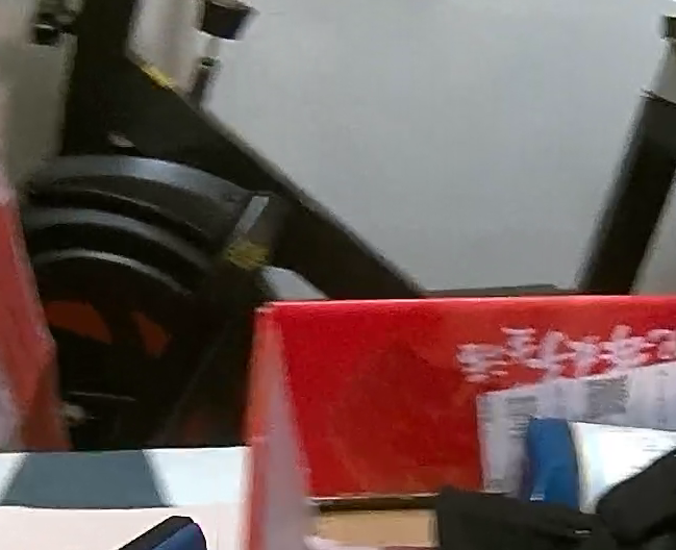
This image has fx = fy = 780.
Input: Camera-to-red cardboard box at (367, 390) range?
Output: Somewhere near 367mm.
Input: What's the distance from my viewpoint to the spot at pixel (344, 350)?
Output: 359mm from the camera.
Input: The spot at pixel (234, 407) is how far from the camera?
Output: Maybe 847mm.
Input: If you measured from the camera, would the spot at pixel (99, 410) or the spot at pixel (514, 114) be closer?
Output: The closer one is the spot at pixel (99, 410).
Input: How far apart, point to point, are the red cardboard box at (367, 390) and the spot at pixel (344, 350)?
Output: It comes to 24mm.
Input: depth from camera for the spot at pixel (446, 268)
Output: 1113mm from the camera.
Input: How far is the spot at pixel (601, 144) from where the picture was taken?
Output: Maybe 1037mm.
